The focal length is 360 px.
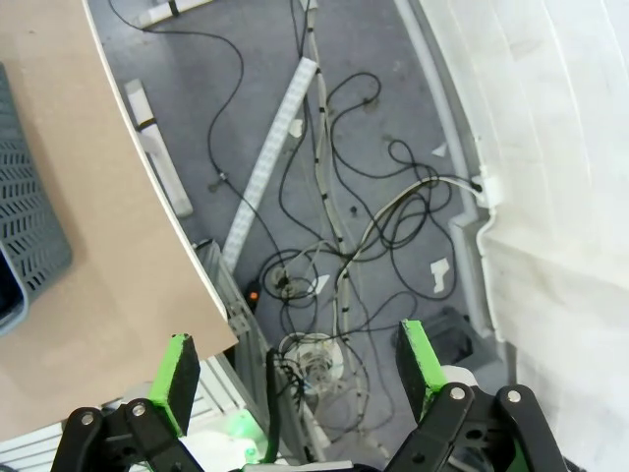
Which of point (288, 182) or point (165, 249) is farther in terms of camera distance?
point (288, 182)

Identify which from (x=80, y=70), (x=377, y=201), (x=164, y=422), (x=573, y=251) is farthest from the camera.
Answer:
(x=377, y=201)

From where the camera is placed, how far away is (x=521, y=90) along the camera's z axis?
91.4 cm

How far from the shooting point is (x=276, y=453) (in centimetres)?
56.1

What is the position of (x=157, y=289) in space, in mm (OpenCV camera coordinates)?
(-173, 48, 369)

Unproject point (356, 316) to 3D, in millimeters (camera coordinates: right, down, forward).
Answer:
(168, 279, 1412)

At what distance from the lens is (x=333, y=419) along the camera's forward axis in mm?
1515

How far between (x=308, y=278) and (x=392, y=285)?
35.1 cm

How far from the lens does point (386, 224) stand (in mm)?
1352

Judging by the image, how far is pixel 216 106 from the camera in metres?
1.13

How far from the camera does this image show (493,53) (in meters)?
0.94

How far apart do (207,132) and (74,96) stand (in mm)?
885

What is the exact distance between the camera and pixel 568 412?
1.09m

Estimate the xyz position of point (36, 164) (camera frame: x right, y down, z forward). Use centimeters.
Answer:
(-30.8, -9.1, 30.4)

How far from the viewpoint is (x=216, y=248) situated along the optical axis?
1206mm

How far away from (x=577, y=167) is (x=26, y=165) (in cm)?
122.5

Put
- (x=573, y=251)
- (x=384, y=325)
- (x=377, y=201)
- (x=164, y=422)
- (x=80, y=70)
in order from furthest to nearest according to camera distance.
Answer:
(x=384, y=325), (x=377, y=201), (x=573, y=251), (x=80, y=70), (x=164, y=422)

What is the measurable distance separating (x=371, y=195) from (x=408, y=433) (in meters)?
1.23

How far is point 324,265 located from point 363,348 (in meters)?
0.41

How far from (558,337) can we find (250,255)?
117.1 centimetres

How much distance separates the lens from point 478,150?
4.182ft

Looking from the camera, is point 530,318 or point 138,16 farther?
point 530,318

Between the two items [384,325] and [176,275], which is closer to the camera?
[176,275]
